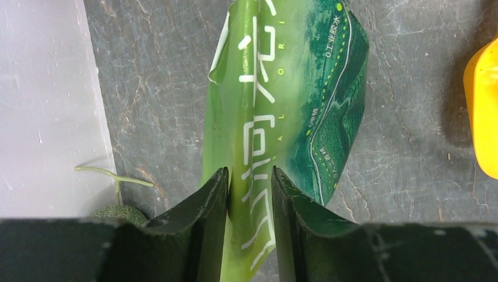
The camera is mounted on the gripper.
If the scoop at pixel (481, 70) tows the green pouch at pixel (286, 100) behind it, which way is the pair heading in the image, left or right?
Right
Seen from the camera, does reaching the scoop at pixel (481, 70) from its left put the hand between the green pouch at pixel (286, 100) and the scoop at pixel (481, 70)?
Yes
